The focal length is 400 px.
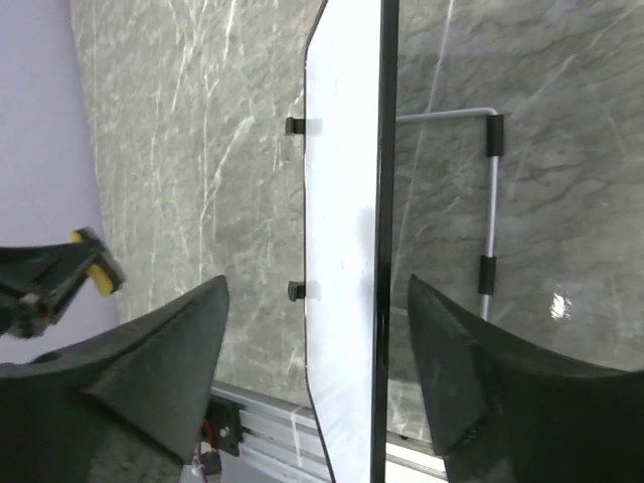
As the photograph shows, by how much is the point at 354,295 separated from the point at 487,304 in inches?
5.45

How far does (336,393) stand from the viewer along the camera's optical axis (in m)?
0.227

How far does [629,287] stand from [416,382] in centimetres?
16.8

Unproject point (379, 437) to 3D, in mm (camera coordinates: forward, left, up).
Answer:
(158, -20, -79)

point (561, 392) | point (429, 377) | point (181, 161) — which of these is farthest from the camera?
point (181, 161)

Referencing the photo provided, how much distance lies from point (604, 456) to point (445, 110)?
0.265 meters

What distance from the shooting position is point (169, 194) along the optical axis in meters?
0.552

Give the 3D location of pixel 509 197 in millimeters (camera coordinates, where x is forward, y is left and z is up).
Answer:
(258, -118, 27)

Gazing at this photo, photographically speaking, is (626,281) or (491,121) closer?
(626,281)

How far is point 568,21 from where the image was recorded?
0.739ft

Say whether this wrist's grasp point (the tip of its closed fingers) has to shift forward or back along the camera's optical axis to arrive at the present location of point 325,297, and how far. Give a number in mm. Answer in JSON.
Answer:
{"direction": "forward", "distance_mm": 107}

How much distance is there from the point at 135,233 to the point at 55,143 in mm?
252

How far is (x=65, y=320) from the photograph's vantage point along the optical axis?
696 millimetres

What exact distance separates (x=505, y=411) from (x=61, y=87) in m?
0.895

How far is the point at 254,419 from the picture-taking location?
47.9 centimetres

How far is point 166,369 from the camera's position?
0.317 ft

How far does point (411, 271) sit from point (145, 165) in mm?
459

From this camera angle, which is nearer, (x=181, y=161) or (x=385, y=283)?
(x=385, y=283)

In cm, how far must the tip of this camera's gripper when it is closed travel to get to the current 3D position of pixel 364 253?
2.6

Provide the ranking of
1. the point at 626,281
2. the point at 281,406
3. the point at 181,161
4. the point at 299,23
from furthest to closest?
the point at 181,161, the point at 281,406, the point at 299,23, the point at 626,281

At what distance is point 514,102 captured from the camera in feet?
0.816

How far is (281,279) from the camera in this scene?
416 millimetres

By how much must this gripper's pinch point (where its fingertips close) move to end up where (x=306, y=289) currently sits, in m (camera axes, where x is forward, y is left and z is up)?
(0.201, 0.015, -0.026)

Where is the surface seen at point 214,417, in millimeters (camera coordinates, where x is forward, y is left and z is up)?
(526, 154, -238)

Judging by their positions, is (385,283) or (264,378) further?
(264,378)

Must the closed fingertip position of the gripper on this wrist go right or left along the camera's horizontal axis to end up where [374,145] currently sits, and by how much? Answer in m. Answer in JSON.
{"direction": "right", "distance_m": 0.022}

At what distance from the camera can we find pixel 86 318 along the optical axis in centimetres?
72.0
